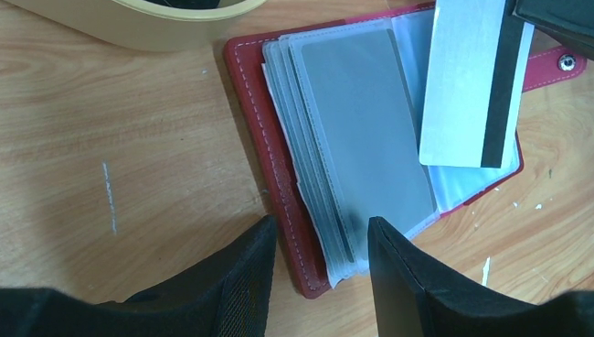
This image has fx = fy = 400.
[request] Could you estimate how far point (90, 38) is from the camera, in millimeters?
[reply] 126 millimeters
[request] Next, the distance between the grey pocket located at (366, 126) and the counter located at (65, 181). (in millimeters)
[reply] 107 millimeters
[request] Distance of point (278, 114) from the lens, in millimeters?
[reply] 143 millimeters
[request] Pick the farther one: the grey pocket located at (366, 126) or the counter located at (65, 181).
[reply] The grey pocket
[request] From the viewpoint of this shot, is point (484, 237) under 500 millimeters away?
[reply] Yep
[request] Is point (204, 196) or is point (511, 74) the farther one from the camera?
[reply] Point (511, 74)
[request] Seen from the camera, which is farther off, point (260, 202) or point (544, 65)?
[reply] Point (544, 65)
